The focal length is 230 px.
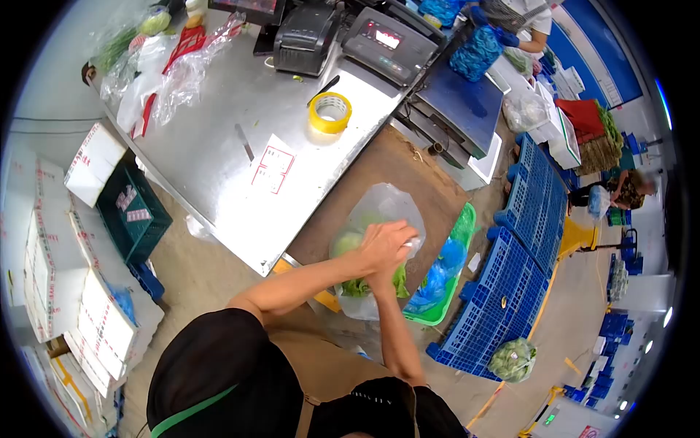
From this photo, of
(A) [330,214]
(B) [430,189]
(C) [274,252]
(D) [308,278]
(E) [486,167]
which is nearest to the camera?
(D) [308,278]

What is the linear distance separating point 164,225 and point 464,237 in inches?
70.51

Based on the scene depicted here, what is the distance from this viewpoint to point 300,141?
0.525 m

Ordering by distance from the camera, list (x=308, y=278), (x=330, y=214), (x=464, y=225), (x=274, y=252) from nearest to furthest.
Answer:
(x=308, y=278), (x=274, y=252), (x=330, y=214), (x=464, y=225)

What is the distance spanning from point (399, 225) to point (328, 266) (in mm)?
144

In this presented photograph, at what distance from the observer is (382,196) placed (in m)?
0.525

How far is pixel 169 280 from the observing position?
3.683 feet

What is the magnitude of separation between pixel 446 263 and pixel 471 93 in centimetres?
95.2

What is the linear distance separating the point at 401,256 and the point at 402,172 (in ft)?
1.557

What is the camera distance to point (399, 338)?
0.390 m

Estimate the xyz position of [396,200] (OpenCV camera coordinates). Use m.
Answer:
(0.134, -0.052, 0.532)

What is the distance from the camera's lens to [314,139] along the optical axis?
0.530 metres

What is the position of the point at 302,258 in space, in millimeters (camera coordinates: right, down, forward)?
(-122, 116, 697)

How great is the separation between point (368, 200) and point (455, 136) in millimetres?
740

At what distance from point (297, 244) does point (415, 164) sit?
516 millimetres

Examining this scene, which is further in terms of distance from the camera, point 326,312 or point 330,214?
point 326,312

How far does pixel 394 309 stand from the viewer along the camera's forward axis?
0.415 m

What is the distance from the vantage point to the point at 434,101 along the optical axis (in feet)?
2.845

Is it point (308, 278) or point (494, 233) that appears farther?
point (494, 233)

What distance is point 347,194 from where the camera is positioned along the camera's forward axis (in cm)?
71.6

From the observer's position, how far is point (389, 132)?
0.792 metres

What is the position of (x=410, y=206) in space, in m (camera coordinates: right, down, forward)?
(0.182, -0.041, 0.568)

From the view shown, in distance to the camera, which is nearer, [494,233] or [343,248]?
[343,248]
